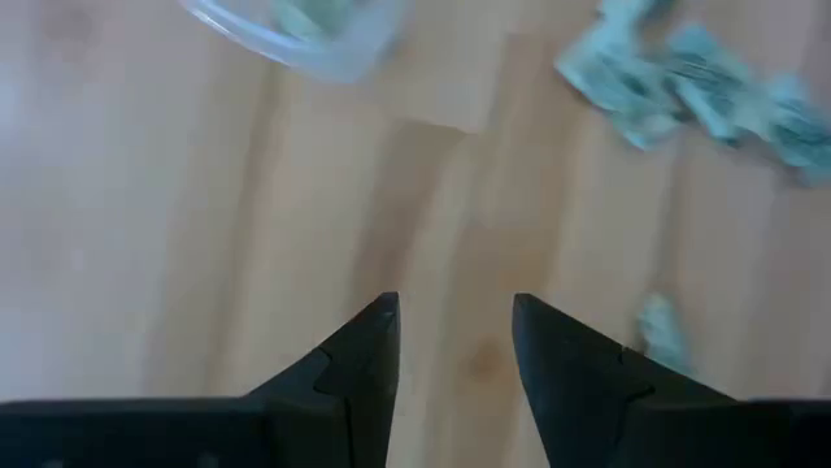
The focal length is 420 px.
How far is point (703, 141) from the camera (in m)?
0.187
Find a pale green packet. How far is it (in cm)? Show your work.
Position in the image: (710, 78)
Opposite edges: (674, 34), (742, 116)
Apparent span = √((742 - 674)² + (116 - 34)²) = 107 px
True span ≈ 4.6 cm
Distance from the camera = focal length × true span / apparent span = 420 × 4.6 / 107 = 18.1 cm
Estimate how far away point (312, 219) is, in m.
0.189
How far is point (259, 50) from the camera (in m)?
0.187
